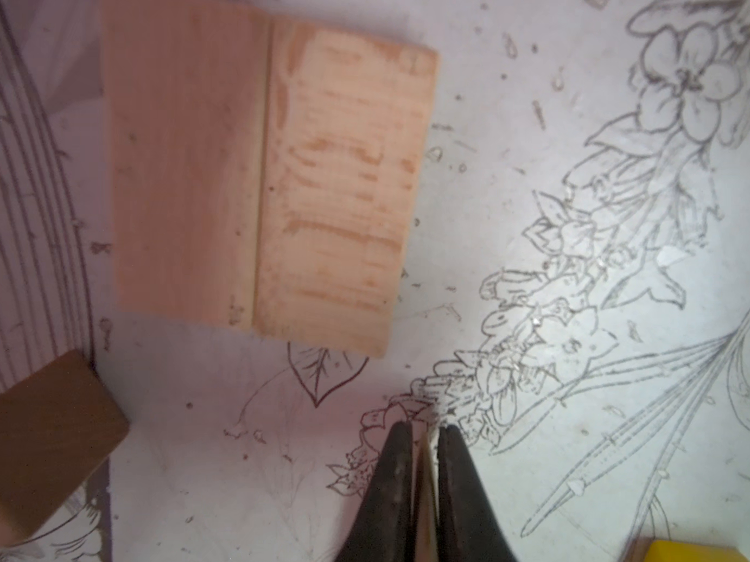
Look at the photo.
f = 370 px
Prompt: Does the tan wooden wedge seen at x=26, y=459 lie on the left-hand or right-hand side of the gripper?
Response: left

